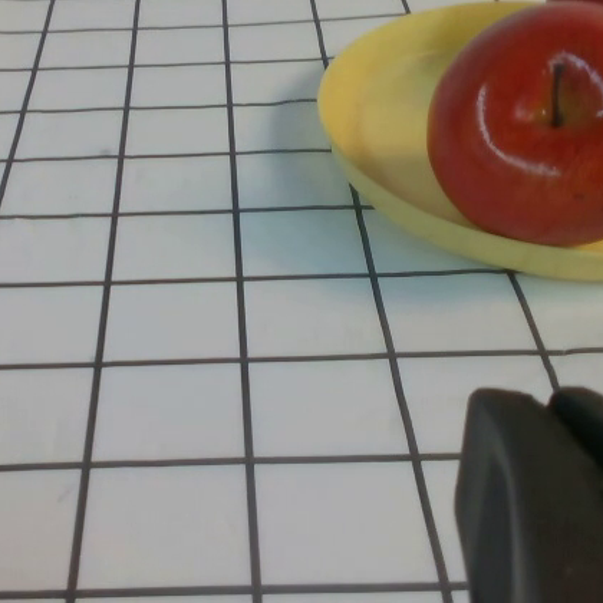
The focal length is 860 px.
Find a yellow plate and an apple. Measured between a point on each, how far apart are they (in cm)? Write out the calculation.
Yellow plate: at (379, 85), depth ≈ 39.3 cm
Apple: at (544, 144), depth ≈ 26.6 cm
Difference in the image plane ≈ 5.1 cm
Depth difference = 39.3 - 26.6 = 12.7 cm
Straight-line distance = √(difference in the image plane² + depth difference²) = √(5.1² + 12.7²) = 13.7 cm
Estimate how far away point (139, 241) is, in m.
0.324
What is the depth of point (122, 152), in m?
0.367
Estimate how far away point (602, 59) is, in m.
0.260
